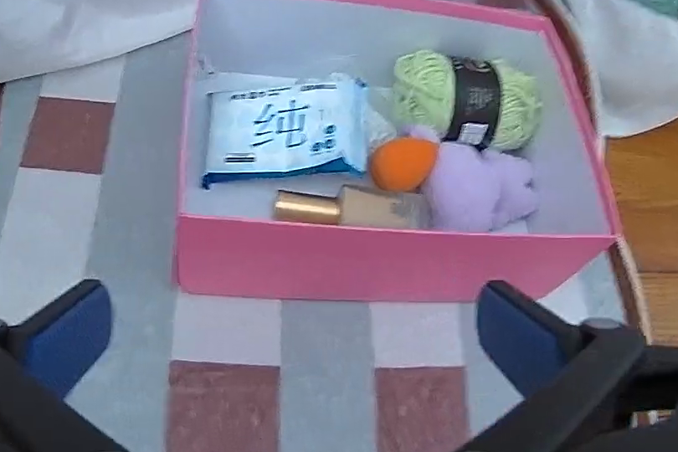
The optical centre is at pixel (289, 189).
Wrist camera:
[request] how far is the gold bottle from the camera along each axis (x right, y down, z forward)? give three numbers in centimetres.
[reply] (4.4, 4.4, 43.4)
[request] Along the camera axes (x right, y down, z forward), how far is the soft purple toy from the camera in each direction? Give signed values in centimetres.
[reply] (14.5, 3.3, 45.8)
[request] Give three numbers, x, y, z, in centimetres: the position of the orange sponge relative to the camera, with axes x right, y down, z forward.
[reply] (8.4, 1.3, 44.5)
